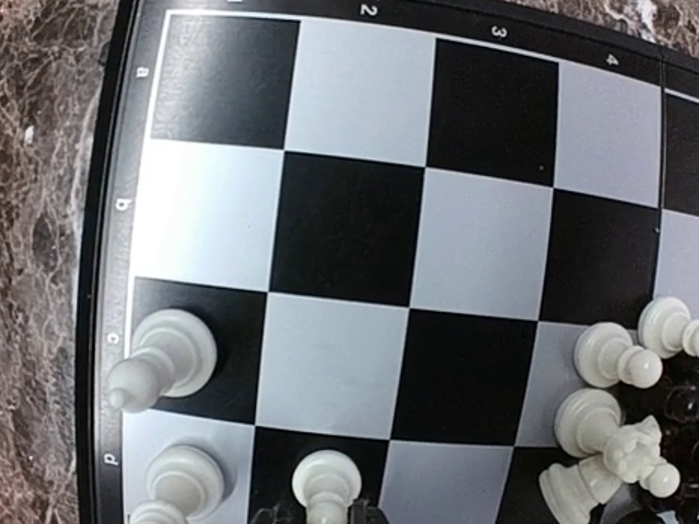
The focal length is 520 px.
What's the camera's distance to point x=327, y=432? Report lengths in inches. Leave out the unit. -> 4.5
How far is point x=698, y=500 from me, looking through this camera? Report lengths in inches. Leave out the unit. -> 4.0
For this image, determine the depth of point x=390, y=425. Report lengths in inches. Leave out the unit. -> 4.5
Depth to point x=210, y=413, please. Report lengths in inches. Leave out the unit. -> 4.5
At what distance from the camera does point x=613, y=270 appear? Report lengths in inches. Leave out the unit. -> 4.6
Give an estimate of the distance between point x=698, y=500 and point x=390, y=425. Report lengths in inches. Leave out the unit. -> 3.3
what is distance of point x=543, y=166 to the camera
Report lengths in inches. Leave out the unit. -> 4.5
